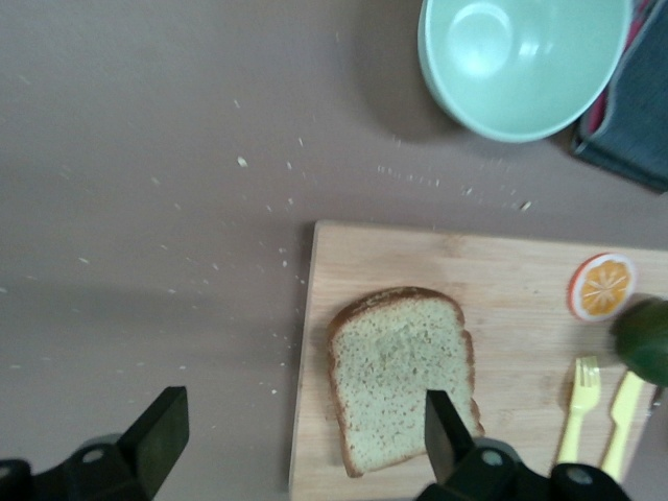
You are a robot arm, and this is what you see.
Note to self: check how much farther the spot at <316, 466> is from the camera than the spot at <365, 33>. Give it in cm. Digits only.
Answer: 7.2
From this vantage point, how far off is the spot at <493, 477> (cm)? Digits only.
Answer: 9.7
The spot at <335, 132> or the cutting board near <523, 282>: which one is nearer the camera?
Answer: spot at <335, 132>
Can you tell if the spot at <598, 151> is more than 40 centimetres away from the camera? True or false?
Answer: False.
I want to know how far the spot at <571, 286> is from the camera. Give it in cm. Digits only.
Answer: 31.3
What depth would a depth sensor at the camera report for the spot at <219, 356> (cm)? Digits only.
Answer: 29.8
